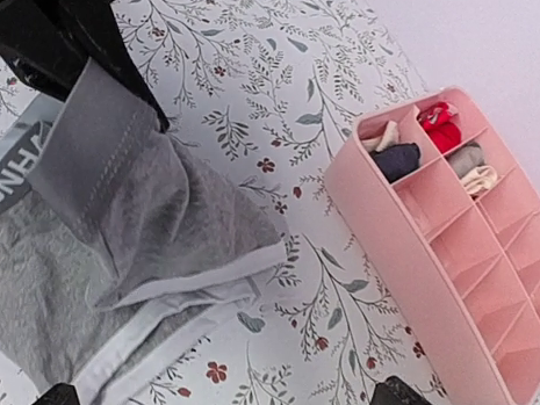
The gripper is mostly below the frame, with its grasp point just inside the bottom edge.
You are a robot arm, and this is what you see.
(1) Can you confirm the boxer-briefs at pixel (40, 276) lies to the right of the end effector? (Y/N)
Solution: N
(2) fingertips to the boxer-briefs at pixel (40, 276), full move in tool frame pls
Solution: left by 136mm, then down by 78mm, then forward by 159mm
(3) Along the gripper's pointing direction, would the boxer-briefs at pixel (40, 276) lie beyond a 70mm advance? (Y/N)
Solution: Y
